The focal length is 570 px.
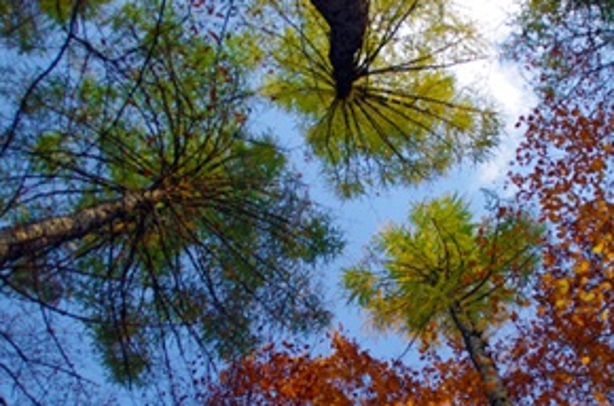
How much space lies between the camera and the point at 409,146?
820 centimetres

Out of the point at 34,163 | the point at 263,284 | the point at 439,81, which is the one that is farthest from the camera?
the point at 439,81

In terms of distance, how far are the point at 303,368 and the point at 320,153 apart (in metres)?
3.46

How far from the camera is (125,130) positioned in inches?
210

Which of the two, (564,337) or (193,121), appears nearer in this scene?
(193,121)

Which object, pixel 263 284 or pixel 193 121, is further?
pixel 263 284

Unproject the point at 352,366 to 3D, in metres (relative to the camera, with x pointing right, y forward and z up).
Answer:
(0.76, 8.87, -2.66)

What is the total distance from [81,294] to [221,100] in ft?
6.75

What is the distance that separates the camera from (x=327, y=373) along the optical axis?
8.98 m

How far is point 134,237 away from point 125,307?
543 millimetres

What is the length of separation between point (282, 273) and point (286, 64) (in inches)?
145

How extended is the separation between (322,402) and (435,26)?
5.93 metres

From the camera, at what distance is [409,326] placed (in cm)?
889

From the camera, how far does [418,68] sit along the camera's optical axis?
7.59 m

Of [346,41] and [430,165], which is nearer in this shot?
[346,41]

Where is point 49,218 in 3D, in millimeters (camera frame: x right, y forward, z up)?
(-1996, 4869, -164)

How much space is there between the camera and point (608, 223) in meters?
6.58

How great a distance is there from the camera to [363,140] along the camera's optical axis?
8.01 meters

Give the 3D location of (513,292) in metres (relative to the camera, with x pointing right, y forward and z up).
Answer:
(3.23, 8.35, -1.41)

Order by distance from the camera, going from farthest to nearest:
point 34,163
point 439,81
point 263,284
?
1. point 439,81
2. point 263,284
3. point 34,163

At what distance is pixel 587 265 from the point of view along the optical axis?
6.35m

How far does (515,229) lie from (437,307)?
162 cm

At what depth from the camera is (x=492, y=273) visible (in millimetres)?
7819
